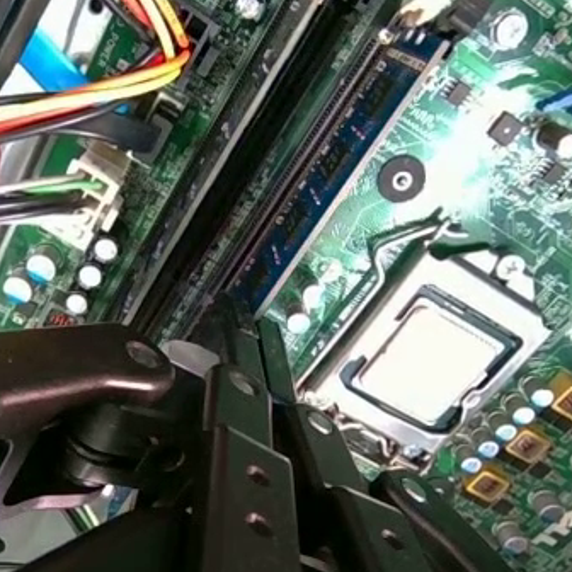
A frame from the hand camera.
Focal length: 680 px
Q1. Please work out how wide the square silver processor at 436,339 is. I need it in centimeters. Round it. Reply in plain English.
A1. A grasp on the square silver processor at 436,339 requires a jaw opening of about 6 cm.

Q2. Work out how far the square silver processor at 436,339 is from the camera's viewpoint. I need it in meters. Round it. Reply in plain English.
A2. The range from the camera to the square silver processor at 436,339 is 0.19 m.

